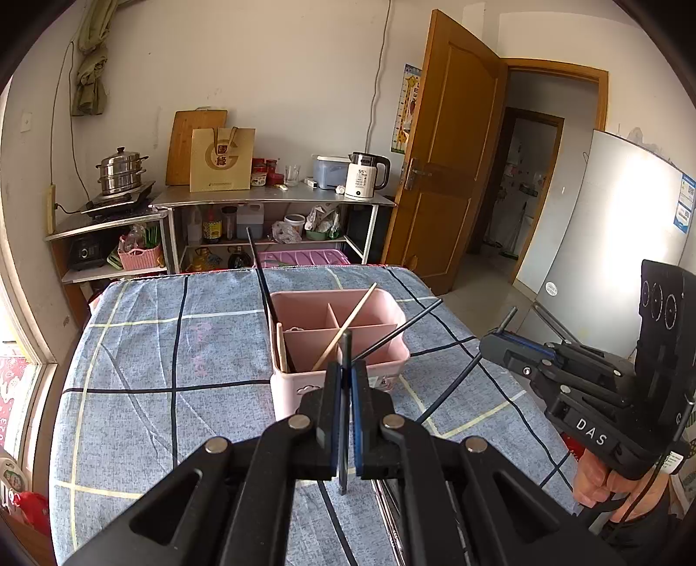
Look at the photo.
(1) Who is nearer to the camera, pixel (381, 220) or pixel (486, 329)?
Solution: Pixel (381, 220)
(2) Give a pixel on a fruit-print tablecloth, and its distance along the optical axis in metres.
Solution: No fruit-print tablecloth in view, so I can't say.
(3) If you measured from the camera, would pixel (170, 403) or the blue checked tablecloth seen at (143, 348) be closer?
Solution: Pixel (170, 403)
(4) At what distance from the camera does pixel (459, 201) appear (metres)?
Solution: ~1.57 metres
